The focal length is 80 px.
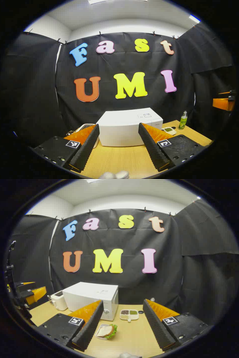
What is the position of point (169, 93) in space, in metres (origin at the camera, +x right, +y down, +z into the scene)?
(0.562, 0.050, 0.759)

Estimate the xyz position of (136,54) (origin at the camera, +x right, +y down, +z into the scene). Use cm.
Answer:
(19.8, -44.8, 80.8)

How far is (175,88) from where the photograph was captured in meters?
0.75

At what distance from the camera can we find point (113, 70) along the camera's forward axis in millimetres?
801

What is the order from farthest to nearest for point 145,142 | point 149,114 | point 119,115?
point 119,115
point 149,114
point 145,142

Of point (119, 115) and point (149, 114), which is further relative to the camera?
point (119, 115)

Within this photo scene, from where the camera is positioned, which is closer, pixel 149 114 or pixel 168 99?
pixel 149 114

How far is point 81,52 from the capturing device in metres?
0.77

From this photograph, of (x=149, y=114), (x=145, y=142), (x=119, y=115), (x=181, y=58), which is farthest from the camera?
(x=181, y=58)

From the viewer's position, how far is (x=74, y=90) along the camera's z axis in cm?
74.9

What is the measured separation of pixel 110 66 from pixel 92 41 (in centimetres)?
47.8

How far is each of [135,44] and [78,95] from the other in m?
0.93

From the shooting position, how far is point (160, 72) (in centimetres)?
78.3

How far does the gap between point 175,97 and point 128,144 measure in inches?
29.59

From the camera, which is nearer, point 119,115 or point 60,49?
point 119,115

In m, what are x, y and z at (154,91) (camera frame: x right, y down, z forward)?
(0.365, 0.027, 0.780)

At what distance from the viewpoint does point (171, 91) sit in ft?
2.48

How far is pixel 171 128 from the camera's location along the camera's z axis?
506mm

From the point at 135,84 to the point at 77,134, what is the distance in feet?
2.47

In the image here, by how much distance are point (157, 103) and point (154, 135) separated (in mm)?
769

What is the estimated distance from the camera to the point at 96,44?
31.25 inches

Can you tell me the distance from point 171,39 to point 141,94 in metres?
1.05

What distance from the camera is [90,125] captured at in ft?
1.77
